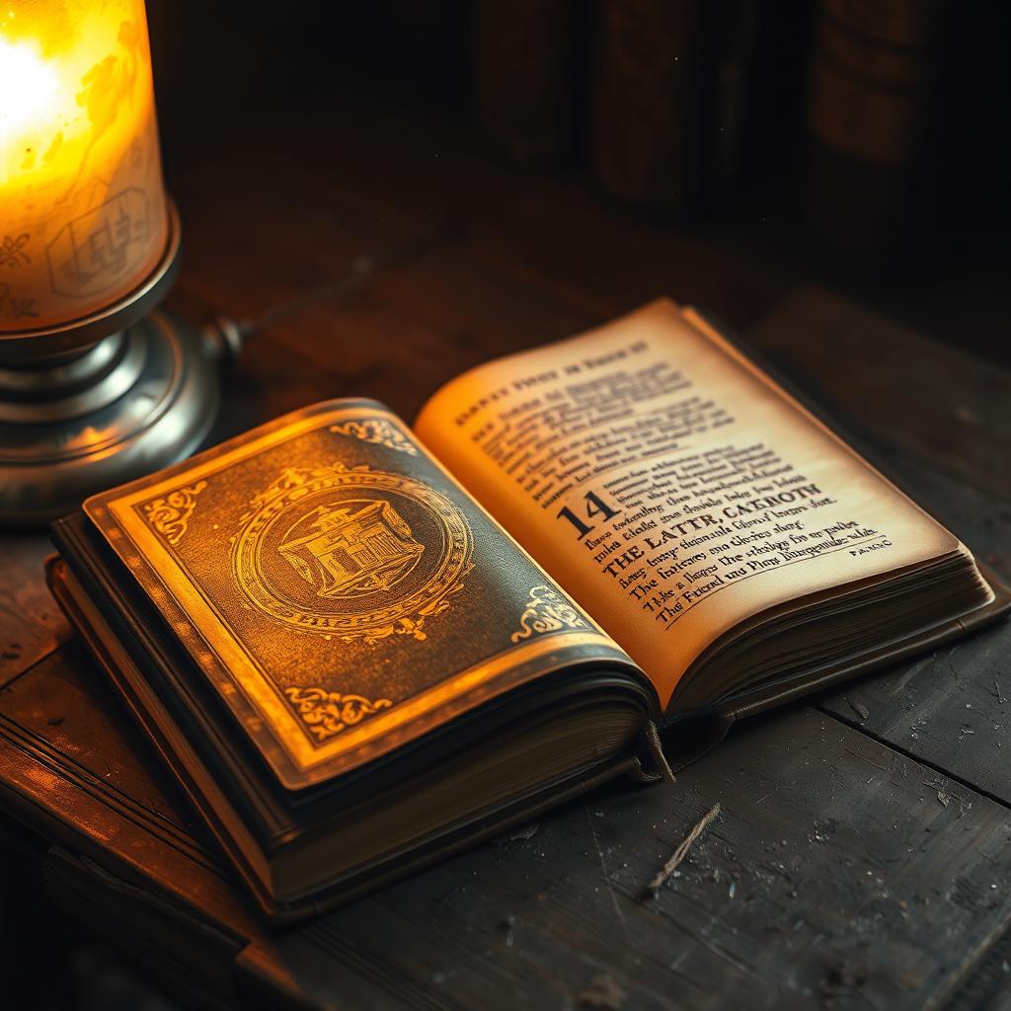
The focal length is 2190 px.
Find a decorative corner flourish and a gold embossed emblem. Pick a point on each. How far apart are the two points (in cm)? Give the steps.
Decorative corner flourish: pixel (332, 710), depth ≈ 68.0 cm
Gold embossed emblem: pixel (351, 552), depth ≈ 73.7 cm
Offset across the image ≈ 4.8 cm
Depth offset = 73.7 − 68.0 = 5.7 cm
Straight-line distance = √(offset across the image² + depth offset²) = √(4.8² + 5.7²) = 7.5 cm
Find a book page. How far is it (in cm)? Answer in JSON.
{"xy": [669, 482], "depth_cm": 78.7}
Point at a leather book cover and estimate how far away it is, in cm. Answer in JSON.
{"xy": [340, 586], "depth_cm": 72.5}
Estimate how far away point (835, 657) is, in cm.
75.7
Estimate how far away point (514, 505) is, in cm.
78.7
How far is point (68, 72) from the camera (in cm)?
74.8
